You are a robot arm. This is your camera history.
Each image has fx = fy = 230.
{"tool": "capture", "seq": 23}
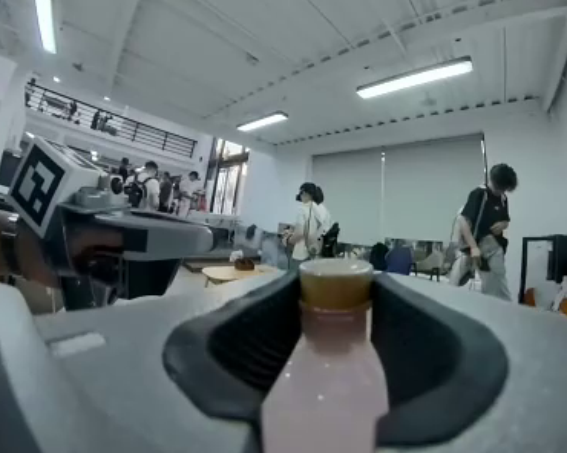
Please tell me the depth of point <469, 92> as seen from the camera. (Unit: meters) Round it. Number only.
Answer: 2.2
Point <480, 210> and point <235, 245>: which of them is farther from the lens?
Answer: point <235, 245>
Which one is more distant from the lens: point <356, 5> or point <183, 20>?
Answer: point <183, 20>
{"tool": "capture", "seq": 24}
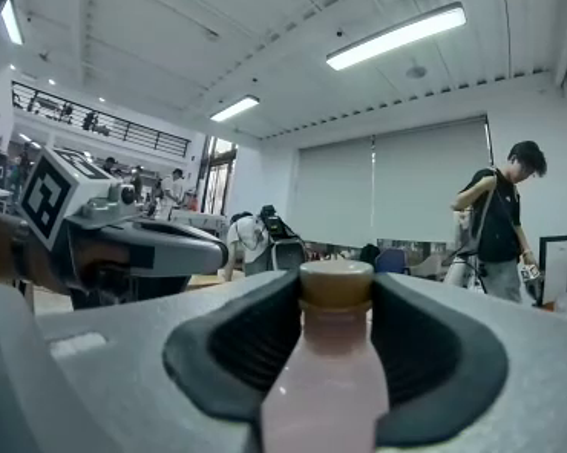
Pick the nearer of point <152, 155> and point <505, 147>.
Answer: point <505, 147>
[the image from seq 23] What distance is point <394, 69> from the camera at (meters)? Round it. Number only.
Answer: 2.1
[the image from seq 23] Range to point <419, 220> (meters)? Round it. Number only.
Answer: 3.7
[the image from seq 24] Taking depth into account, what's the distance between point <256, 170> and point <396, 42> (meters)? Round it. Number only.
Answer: 4.7
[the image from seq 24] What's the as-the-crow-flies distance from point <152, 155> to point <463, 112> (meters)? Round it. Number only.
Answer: 7.5
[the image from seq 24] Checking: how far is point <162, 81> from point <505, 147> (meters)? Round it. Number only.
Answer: 5.3
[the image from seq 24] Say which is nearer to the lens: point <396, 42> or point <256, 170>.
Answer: point <396, 42>
